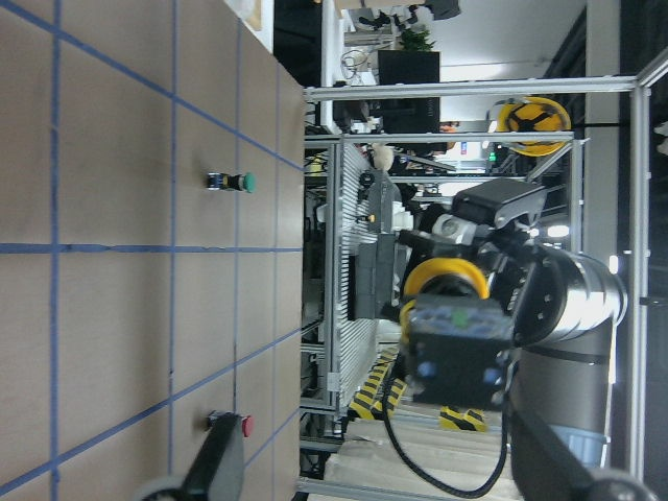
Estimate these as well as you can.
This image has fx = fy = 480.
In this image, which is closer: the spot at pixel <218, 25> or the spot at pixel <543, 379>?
spot at pixel <543, 379>

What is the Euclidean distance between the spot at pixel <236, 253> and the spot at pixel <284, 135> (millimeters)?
416

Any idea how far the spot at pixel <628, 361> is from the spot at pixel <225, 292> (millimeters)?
954

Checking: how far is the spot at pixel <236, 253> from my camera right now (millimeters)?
1006

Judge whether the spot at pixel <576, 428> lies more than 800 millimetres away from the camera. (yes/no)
No.

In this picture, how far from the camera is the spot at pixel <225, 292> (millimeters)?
961

